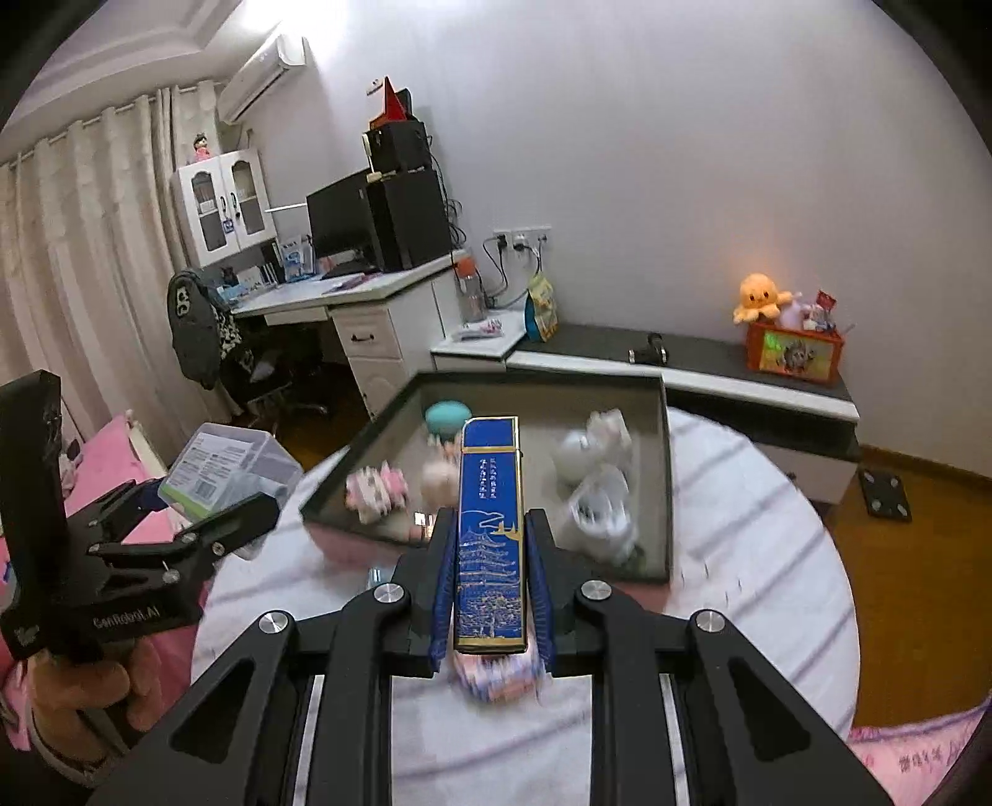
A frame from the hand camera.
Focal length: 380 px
The physical width of the blue lighter comes out to 1.8 centimeters.
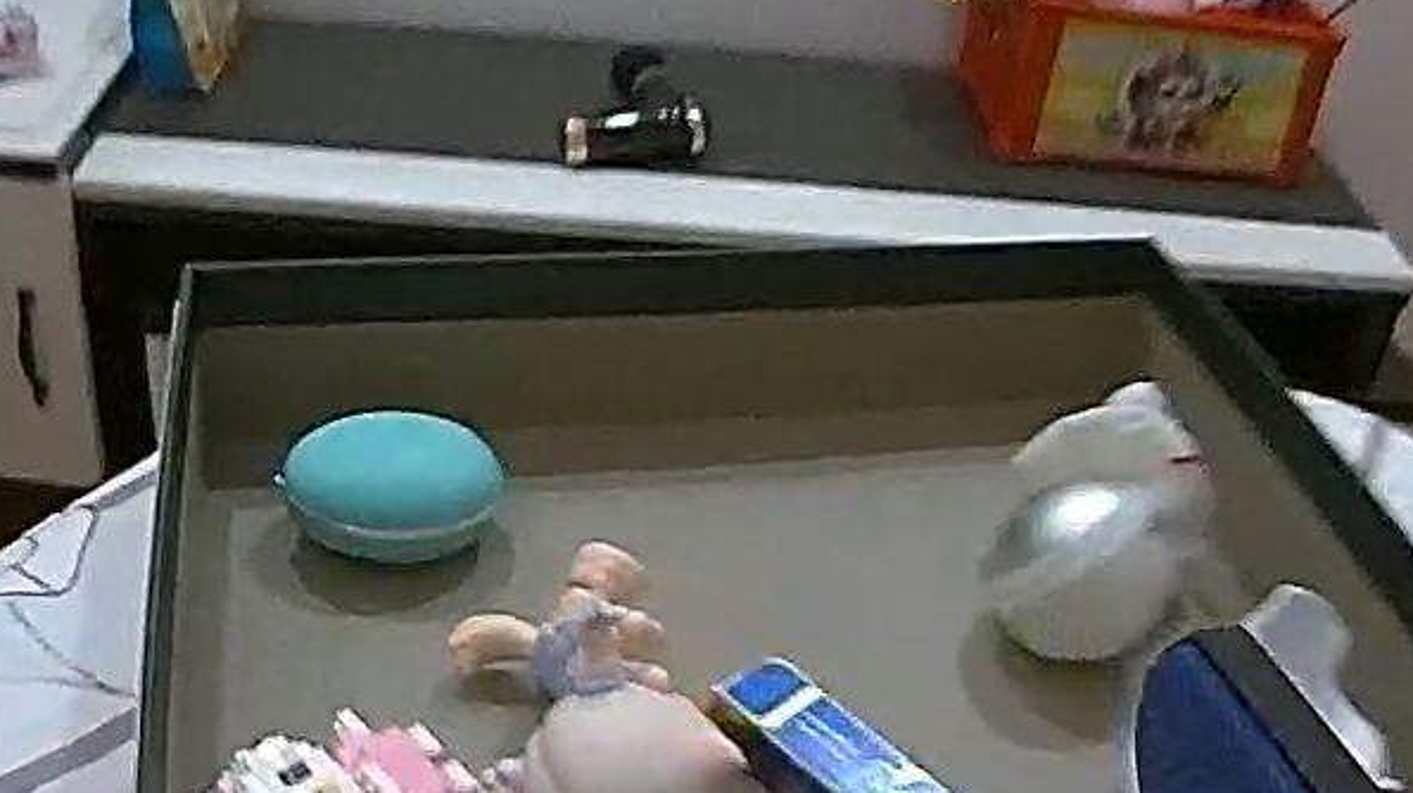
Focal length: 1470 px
The physical width of the teal case comes out to 3.8 centimeters.
